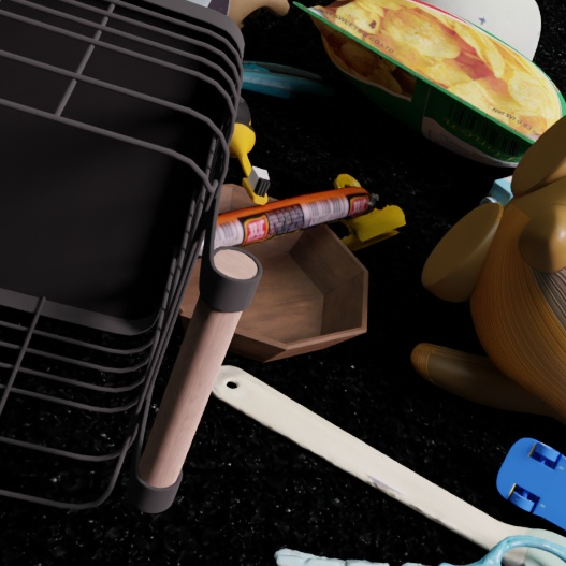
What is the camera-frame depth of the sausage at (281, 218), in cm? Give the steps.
Opposite edges: (213, 234), (370, 197)
Physical span across the view ≈ 8.6 cm
Span in the image = √((370 − 213)² + (234 − 197)²) = 161 px
Focal length ≈ 990 px
Distance from the camera = focal length × physical span ÷ span in the image = 990 × 8.6 ÷ 161 = 52.9 cm
